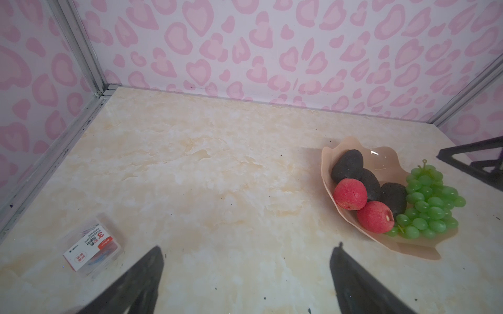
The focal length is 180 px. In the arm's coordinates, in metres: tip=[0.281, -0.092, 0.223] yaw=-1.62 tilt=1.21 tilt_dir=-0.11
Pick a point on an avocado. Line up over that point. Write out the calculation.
Avocado: pixel (348, 167)
Going straight down, the gripper lands at: (218, 301)
Offset right in the picture ≈ 0.244 m
Offset up in the picture ≈ 0.202 m
Picture right, in the arm's axes = (cos(yaw), sin(yaw)) = (cos(-1.62), sin(-1.62)) = (-0.049, -0.999)
Picture up, in the arm's axes = (-sin(yaw), cos(yaw)) = (0.999, -0.049)
Move = offset right × picture right + offset up × picture up = 0.244 × (-0.049, -0.999) + 0.202 × (0.999, -0.049) = (0.190, -0.254) m
New position = tip + move = (0.281, -0.092) + (0.190, -0.254) = (0.471, -0.346) m
Distance to move = √(0.190² + (-0.254)²) = 0.317 m
Lined up already (within 0.02 m)? 0.317 ≥ 0.02, so no
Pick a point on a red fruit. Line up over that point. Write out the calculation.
Red fruit: pixel (350, 192)
Going straight down, the gripper lands at: (218, 301)
Offset right in the picture ≈ 0.225 m
Offset up in the picture ≈ 0.146 m
Picture right, in the arm's axes = (cos(yaw), sin(yaw)) = (cos(-1.62), sin(-1.62)) = (-0.049, -0.999)
Picture up, in the arm's axes = (-sin(yaw), cos(yaw)) = (0.999, -0.049)
Move = offset right × picture right + offset up × picture up = 0.225 × (-0.049, -0.999) + 0.146 × (0.999, -0.049) = (0.135, -0.232) m
New position = tip + move = (0.281, -0.092) + (0.135, -0.232) = (0.416, -0.324) m
Distance to move = √(0.135² + (-0.232)²) = 0.268 m
Lined up already (within 0.02 m)? 0.268 ≥ 0.02, so no
